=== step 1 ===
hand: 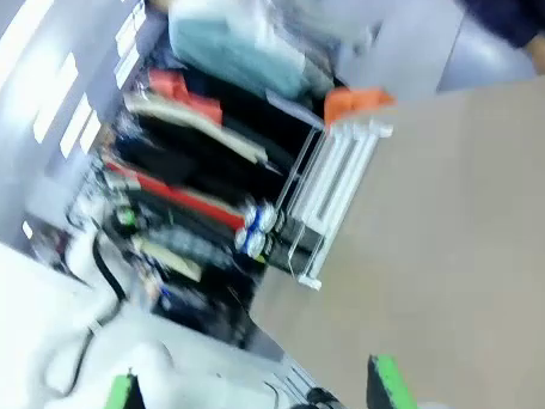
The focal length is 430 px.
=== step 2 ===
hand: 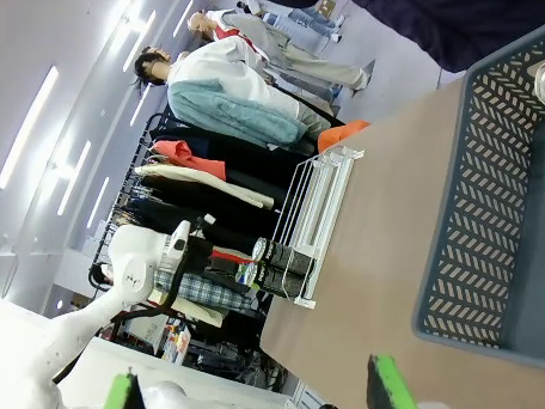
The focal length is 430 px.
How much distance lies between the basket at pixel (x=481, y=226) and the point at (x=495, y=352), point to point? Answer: ~151 mm
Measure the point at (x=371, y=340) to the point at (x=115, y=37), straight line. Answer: ~4449 mm
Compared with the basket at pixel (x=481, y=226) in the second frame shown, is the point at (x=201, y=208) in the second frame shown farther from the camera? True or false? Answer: true
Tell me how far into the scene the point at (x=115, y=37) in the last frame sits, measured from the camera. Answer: ~4184 mm
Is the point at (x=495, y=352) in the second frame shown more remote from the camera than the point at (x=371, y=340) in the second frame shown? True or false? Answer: false
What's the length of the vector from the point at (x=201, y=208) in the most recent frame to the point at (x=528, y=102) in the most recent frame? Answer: ~1698 mm
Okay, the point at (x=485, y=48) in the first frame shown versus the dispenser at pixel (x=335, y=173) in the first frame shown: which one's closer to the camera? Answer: the dispenser at pixel (x=335, y=173) in the first frame shown
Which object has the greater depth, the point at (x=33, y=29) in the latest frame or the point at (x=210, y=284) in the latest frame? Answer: the point at (x=33, y=29) in the latest frame
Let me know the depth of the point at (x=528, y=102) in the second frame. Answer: ~446 mm
